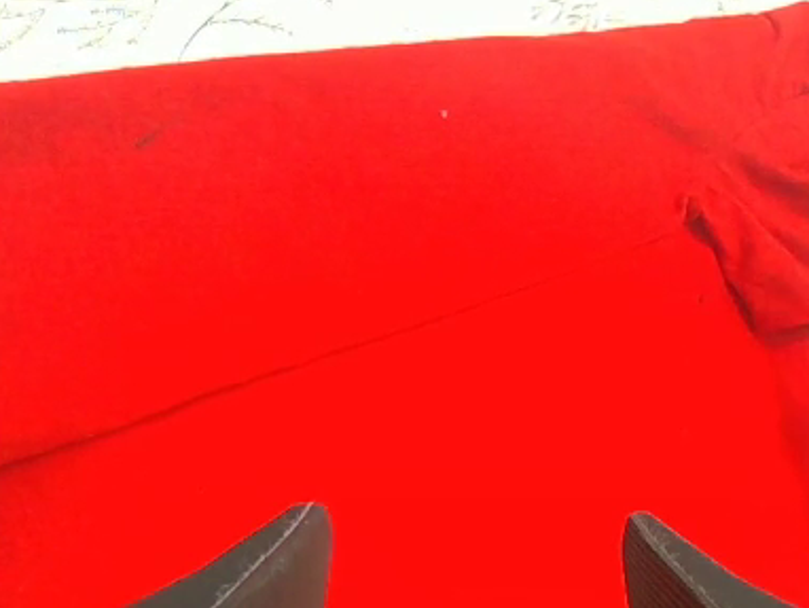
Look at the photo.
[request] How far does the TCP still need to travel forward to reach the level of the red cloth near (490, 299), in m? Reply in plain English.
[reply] About 0.170 m along the axis.
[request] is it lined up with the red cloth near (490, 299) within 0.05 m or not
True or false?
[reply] false
